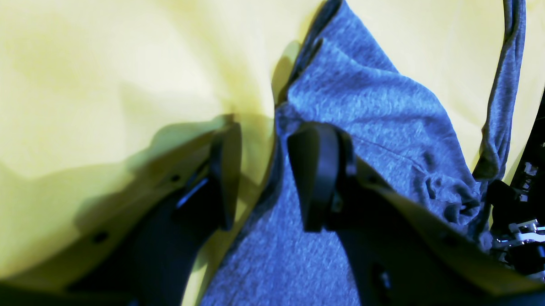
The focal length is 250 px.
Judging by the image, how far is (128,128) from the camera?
97 millimetres

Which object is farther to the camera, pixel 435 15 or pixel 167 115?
pixel 435 15

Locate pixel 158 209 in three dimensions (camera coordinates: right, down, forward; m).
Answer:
(-0.031, 0.016, 0.069)

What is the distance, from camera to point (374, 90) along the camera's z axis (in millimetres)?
151

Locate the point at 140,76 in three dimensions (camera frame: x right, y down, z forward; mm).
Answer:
(-49, -29, 94)

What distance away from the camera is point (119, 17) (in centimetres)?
8.7

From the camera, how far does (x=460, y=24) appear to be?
0.730 ft

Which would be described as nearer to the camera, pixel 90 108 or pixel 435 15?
pixel 90 108

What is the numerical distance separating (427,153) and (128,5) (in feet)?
0.768

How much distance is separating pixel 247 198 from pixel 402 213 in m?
0.078

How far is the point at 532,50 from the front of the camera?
35.4 cm

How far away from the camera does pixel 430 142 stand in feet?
0.705

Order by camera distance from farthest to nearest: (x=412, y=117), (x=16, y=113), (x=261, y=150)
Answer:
(x=412, y=117) → (x=261, y=150) → (x=16, y=113)

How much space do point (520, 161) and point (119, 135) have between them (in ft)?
2.093

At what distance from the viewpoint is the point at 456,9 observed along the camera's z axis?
0.211 metres

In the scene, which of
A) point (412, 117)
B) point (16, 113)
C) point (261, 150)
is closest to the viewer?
point (16, 113)

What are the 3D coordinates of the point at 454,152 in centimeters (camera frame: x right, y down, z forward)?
(18.6, 0.0, 24.7)

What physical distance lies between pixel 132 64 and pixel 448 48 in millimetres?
253

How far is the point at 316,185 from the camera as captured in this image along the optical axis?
0.084 metres

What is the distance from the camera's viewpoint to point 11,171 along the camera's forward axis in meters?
0.082

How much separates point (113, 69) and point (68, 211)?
0.055 metres

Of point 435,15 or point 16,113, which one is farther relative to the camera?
point 435,15

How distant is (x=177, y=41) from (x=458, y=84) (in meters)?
0.279
